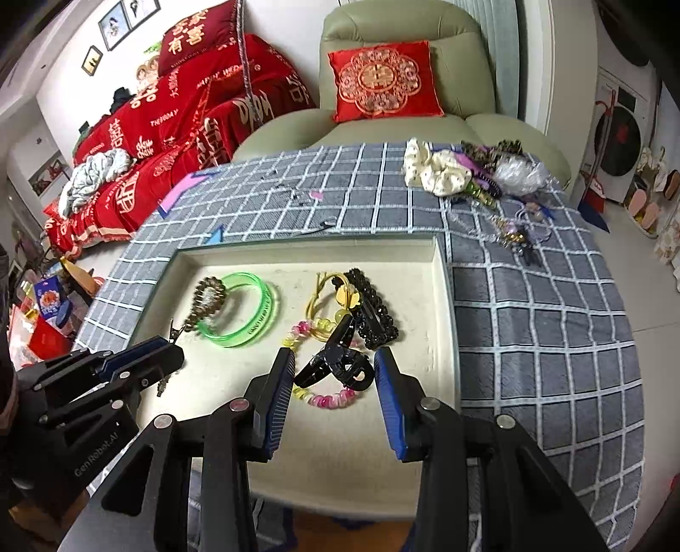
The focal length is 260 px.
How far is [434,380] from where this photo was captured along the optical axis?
17.1cm

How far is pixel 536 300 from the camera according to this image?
0.185m

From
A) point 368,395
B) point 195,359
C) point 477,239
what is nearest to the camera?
point 368,395

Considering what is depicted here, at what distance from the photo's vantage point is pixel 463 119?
2.424 feet

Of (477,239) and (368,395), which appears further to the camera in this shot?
(477,239)

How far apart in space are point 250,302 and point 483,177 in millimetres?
331

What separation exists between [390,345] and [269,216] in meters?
0.228

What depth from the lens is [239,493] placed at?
0.041 m

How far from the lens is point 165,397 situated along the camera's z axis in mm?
197

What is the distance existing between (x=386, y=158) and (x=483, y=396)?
1.157 ft

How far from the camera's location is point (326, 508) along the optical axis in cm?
10.8

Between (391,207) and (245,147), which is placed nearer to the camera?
(391,207)

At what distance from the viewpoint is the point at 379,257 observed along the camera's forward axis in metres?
0.237

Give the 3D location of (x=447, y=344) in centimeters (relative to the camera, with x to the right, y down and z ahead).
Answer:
(7.8, 3.7, 16.3)

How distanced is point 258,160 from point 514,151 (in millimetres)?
452

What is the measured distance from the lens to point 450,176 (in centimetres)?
26.9

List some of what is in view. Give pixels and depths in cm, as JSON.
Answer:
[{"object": "red cushion", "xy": [382, 81], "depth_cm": 70.1}, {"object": "tray", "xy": [439, 297], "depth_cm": 19.7}, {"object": "cream scrunchie", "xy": [433, 170], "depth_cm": 27.5}]

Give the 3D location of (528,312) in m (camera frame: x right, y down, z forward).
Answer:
(0.170, 0.019, 0.181)
